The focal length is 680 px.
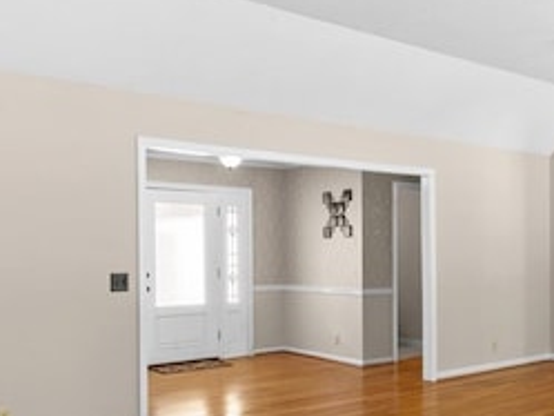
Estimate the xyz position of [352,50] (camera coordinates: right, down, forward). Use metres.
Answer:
(0.64, -1.25, 5.56)

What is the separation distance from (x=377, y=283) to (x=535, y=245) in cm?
197

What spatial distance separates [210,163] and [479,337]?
403 centimetres

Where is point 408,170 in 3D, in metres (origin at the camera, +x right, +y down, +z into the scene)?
(1.34, -0.38, 6.80)

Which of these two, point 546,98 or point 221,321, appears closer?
point 546,98

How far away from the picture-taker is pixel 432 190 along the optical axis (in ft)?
22.8

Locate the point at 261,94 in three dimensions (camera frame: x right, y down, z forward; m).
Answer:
(-0.08, -0.90, 5.75)

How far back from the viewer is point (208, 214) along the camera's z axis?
9.08 meters

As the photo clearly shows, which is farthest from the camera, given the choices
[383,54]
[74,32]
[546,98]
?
[546,98]

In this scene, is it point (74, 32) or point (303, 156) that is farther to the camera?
point (303, 156)

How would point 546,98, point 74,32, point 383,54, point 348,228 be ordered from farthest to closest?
1. point 348,228
2. point 546,98
3. point 383,54
4. point 74,32

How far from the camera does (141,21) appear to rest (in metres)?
4.85

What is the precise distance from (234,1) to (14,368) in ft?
9.27

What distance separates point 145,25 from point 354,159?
2348mm

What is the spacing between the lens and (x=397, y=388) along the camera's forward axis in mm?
6567

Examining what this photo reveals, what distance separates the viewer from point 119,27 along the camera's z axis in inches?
191

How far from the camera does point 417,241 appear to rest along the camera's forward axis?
900cm

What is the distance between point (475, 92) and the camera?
255 inches

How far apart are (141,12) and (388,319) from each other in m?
4.85

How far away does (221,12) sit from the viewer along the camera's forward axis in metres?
4.94

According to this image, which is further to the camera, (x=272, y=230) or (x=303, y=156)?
(x=272, y=230)

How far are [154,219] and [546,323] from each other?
492 cm

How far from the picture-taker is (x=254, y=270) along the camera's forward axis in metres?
9.31
